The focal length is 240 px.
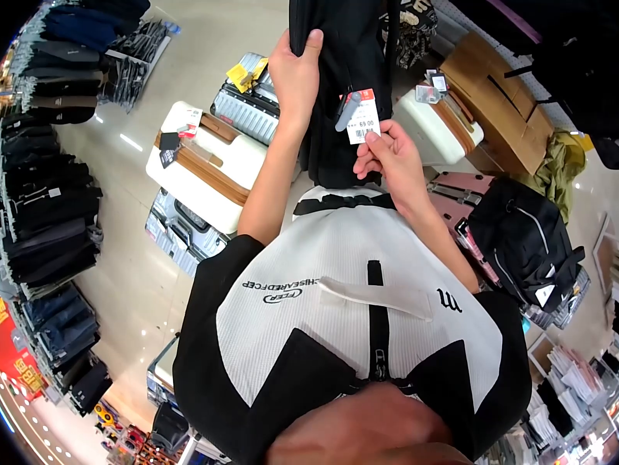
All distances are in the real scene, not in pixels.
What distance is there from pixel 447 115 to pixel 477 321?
898 mm

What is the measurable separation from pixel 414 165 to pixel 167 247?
1.054 metres

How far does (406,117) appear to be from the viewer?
34.48 inches

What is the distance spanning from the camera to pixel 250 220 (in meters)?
0.333

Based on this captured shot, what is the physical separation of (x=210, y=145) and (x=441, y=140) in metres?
0.869

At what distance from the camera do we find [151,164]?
0.793m

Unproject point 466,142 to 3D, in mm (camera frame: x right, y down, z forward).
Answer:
(651, -385, 785)

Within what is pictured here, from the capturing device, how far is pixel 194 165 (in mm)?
726

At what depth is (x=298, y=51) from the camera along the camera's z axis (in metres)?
0.225

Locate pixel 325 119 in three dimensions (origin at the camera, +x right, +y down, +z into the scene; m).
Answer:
(0.021, -0.156, 0.303)

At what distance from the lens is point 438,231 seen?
29.0 centimetres

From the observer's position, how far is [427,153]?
0.937 meters

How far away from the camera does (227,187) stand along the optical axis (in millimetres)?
736

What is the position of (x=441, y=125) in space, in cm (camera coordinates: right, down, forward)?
(52.6, -43.8, 78.5)

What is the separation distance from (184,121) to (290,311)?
0.789 metres

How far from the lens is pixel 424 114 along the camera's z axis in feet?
2.590

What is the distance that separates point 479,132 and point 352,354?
1.066m
